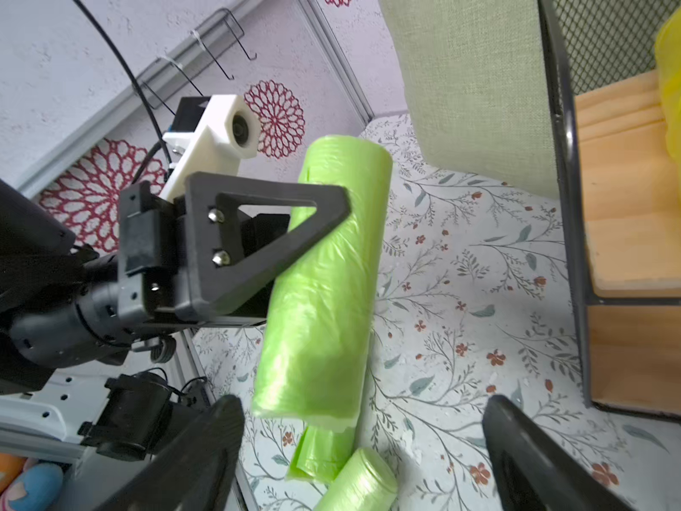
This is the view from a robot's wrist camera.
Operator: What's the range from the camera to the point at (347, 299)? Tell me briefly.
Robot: In camera coordinates, the point at (347, 299) has a depth of 0.130 metres.
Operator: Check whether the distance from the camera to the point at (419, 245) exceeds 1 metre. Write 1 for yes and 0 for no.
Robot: 0
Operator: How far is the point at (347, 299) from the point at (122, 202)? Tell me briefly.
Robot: The Euclidean distance from the point at (347, 299) to the point at (122, 202) measures 0.111 metres.
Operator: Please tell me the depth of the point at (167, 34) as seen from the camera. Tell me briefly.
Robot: The point at (167, 34) lies at roughly 0.586 metres from the camera.
